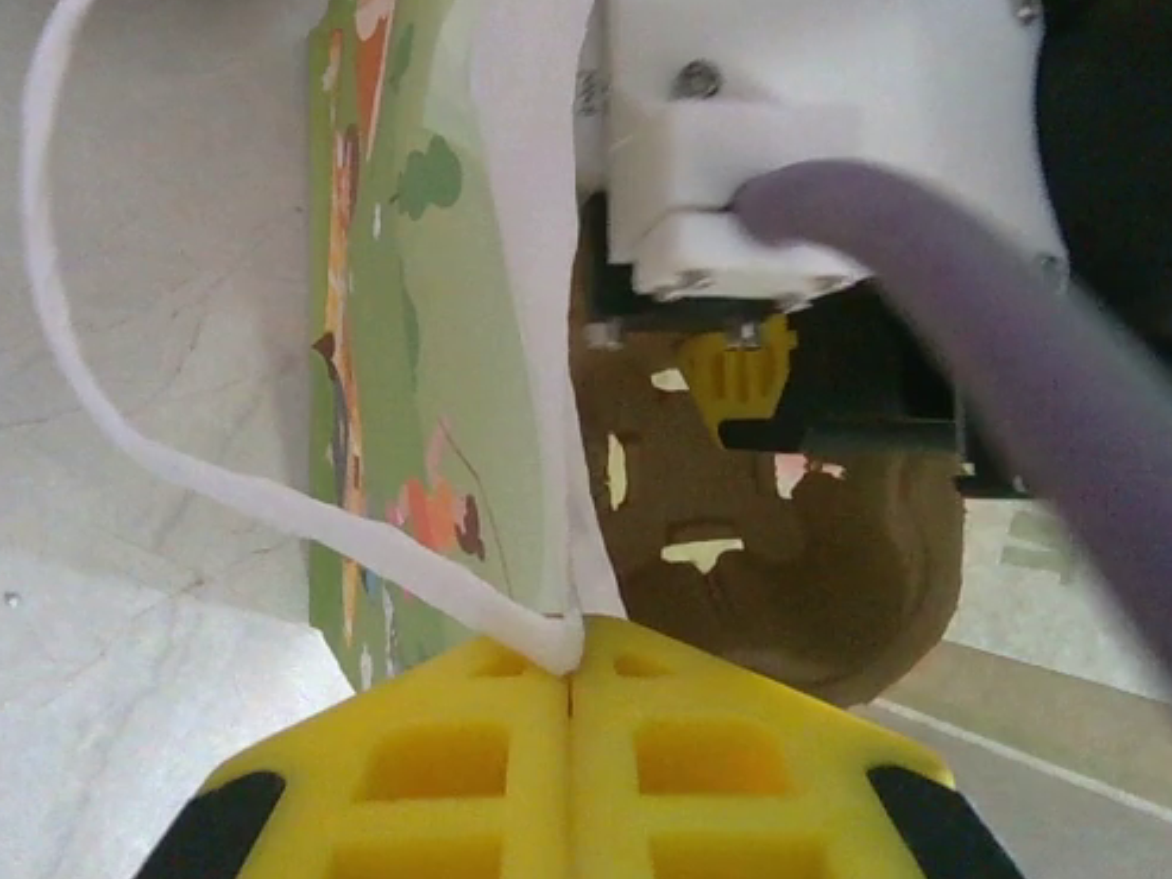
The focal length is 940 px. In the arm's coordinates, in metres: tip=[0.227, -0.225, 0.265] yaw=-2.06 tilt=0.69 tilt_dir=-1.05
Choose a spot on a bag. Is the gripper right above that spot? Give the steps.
Bag: at (452, 267)
Where the gripper would land: (273, 500)
Gap right in the picture ≈ -0.002 m
Gap up in the picture ≈ 0.045 m
Picture right, in the arm's axes = (cos(yaw), sin(yaw)) = (cos(-2.06), sin(-2.06)) = (-0.470, -0.883)
Picture up, in the arm's axes = (-sin(yaw), cos(yaw)) = (0.883, -0.470)
Move = gap right × picture right + gap up × picture up = -0.002 × (-0.470, -0.883) + 0.045 × (0.883, -0.470) = (0.041, -0.019) m
New position = tip + move = (0.227, -0.225) + (0.041, -0.019) = (0.268, -0.244) m
Length of the move = √(0.041² + (-0.019)²) = 0.045 m
Lined up (within 0.02 m)? 0.045 ≥ 0.02, so no
